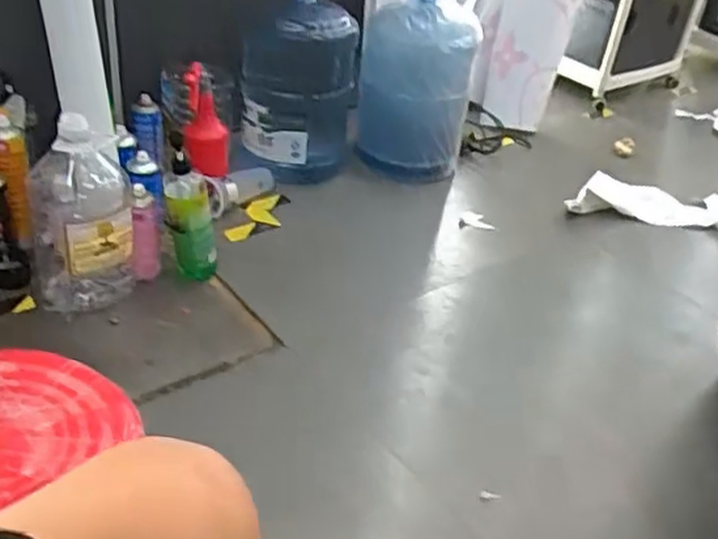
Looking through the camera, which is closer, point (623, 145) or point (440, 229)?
point (440, 229)

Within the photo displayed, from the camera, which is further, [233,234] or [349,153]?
[349,153]

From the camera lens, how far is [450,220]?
1702 millimetres

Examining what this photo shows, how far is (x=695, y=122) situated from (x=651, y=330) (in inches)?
47.54

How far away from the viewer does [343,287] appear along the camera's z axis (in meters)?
1.508

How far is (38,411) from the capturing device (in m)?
0.892

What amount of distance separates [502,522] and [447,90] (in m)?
1.009

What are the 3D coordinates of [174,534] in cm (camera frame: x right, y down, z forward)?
(-10.3, 14.8, 41.8)

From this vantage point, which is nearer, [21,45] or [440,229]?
[21,45]

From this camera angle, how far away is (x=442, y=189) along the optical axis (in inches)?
69.12

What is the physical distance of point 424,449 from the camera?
113.3 cm

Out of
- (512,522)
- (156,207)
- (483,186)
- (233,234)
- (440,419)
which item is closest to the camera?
(512,522)

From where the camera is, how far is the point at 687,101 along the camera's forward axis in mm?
2530

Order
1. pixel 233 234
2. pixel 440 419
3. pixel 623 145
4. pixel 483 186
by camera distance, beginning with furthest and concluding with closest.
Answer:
1. pixel 623 145
2. pixel 483 186
3. pixel 233 234
4. pixel 440 419

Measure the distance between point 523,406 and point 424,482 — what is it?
0.858 ft

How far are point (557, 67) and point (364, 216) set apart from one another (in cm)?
85.8

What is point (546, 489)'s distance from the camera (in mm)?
1054

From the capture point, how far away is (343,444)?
1.152 metres

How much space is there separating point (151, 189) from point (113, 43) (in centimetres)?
34.2

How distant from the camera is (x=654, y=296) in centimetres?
142.3

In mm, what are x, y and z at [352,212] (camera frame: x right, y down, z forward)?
(-14, -127, 1679)

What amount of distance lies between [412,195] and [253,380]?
0.720 meters

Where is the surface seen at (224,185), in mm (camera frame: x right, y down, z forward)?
(-278, -174, 1563)
